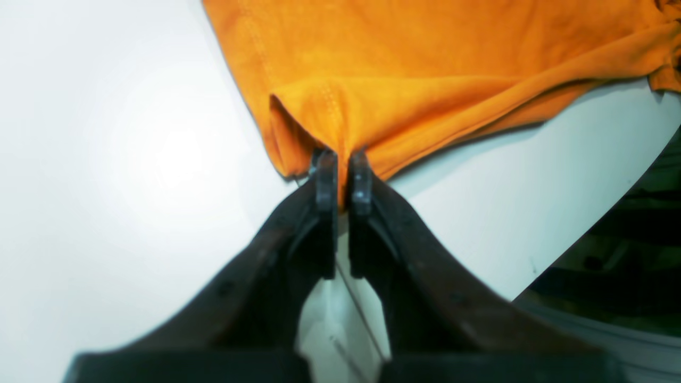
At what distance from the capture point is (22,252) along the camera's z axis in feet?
0.39

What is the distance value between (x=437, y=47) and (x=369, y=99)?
89 mm

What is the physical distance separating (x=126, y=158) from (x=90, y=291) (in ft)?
0.20

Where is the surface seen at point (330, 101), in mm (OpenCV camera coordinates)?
(-8, -46, 143)

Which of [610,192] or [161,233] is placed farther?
[610,192]

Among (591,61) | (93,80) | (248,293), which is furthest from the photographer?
(591,61)

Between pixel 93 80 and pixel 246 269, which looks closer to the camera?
pixel 246 269

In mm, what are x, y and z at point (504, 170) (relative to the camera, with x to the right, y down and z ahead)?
(120, -18, 219)

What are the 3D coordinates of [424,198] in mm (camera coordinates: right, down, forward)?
(52, 2, 192)

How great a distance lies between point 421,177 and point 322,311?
4.10 inches

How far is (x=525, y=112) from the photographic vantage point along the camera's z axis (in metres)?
0.21

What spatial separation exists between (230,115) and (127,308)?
104 mm

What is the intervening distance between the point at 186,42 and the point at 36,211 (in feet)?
0.34

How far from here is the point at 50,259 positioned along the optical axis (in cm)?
12.2

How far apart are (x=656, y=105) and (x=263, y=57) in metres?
0.41

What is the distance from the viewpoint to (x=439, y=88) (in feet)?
0.55

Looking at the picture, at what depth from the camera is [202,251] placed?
143 millimetres

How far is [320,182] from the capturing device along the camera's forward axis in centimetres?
9.6

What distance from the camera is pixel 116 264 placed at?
0.13 metres

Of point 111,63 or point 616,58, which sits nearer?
point 111,63

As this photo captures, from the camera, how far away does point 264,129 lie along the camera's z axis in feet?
0.50

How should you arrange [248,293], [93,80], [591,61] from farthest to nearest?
[591,61] → [93,80] → [248,293]

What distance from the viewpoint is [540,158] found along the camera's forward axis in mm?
234
